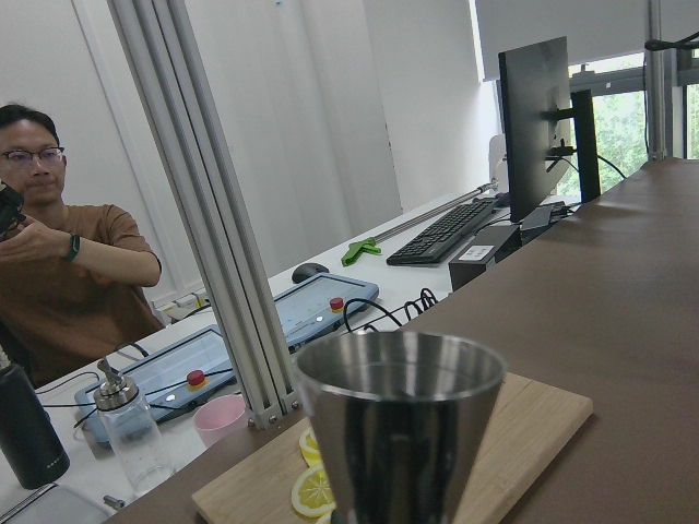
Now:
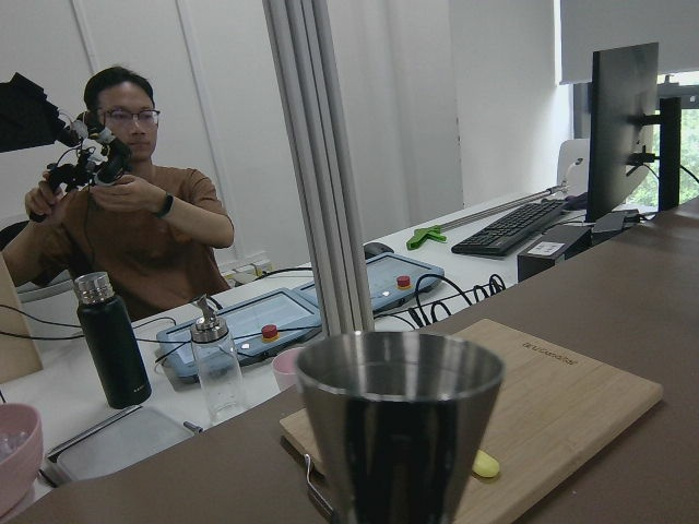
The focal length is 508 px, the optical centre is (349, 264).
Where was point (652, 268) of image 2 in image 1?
[578, 265]
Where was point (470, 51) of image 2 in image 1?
[390, 57]
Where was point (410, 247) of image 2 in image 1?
[345, 263]
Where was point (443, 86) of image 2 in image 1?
[368, 94]
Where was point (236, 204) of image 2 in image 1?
[169, 233]
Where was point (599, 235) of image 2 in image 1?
[528, 232]
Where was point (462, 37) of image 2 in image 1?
[380, 44]
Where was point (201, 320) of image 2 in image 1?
[106, 384]
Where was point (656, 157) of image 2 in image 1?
[574, 150]
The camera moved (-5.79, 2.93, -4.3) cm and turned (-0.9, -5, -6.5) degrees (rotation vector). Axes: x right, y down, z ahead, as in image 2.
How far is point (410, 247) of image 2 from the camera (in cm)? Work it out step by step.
Same point in image 1: (345, 263)
Lens distortion: small
With the camera's turn undone = (345, 263) rotated by (0.9, 5, 6.5) degrees = (390, 257)
Parallax in x = 390 − 410 = -20 px
Pixels from centre = 390 − 349 = 41 px
Depth = (focal length × move right − pixels from centre × move ahead) / parallax = (508 × (-5.79) − 41 × (-4.3)) / (-20) = (-2941.32 − (-176.3)) / (-20) = -2765.02 / (-20) = 138.3 cm
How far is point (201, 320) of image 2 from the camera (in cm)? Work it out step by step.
Same point in image 1: (106, 384)
Lens distortion: small
With the camera's turn undone = (106, 384) rotated by (0.9, 5, 6.5) degrees = (148, 347)
Parallax in x = 148 − 201 = -53 px
Pixels from centre = 148 − 349 = -201 px
Depth = (focal length × move right − pixels from centre × move ahead) / parallax = (508 × (-5.79) − (-201) × (-4.3)) / (-53) = (-2941.32 − 864.3) / (-53) = -3805.62 / (-53) = 71.8 cm
